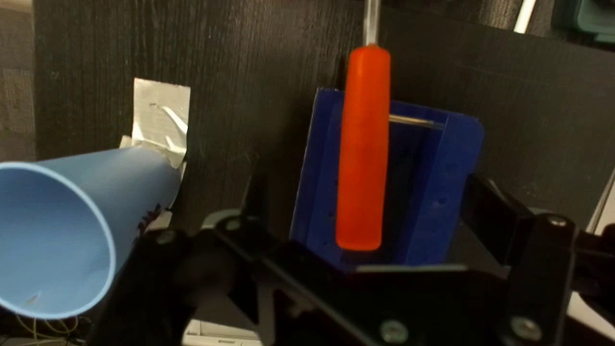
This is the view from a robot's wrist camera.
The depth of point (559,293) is 78 millimeters.
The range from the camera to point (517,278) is 82 millimeters.
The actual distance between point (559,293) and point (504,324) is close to 19 millimeters.
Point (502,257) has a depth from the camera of 131 millimeters.
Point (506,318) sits 70 millimeters from the camera.
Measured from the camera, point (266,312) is 98 millimeters away.
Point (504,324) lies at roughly 70 millimeters from the camera.
